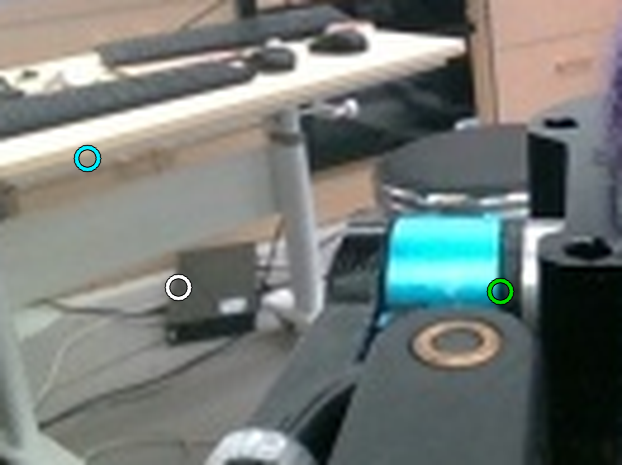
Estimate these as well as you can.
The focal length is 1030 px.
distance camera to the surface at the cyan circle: 1.37 m
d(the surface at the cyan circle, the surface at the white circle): 1.13 m
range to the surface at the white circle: 2.48 m
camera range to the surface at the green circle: 0.09 m
